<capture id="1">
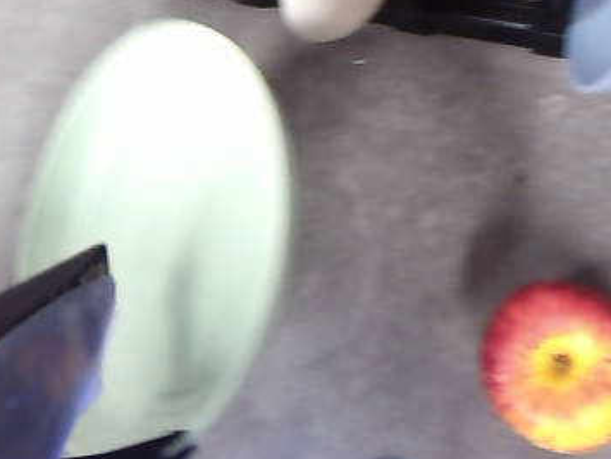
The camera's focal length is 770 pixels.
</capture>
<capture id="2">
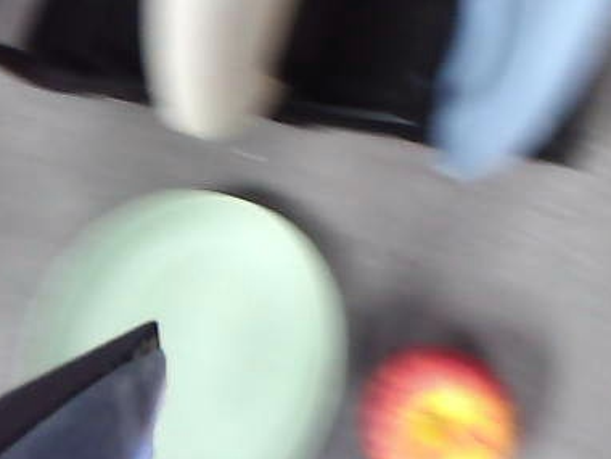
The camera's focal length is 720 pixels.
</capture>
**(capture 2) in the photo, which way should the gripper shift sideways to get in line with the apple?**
right

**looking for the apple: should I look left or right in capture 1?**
right

